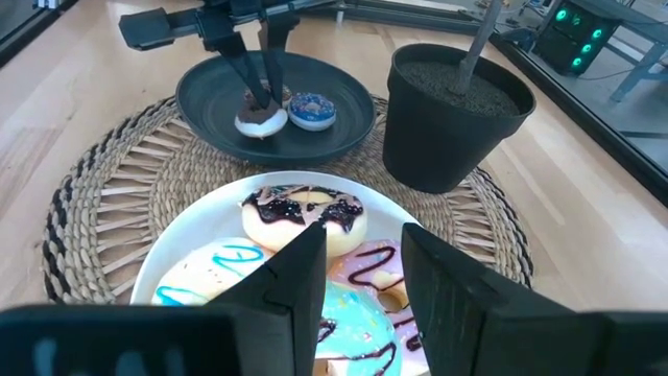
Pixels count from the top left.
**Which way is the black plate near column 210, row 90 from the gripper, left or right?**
left

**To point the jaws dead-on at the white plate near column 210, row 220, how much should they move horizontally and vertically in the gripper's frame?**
left: 9.7 centimeters; down: 5.0 centimeters

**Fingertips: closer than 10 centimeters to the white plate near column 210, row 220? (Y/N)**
N

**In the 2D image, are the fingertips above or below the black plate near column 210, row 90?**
below

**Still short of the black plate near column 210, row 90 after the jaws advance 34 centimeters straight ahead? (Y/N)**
N

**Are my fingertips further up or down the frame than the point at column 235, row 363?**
up

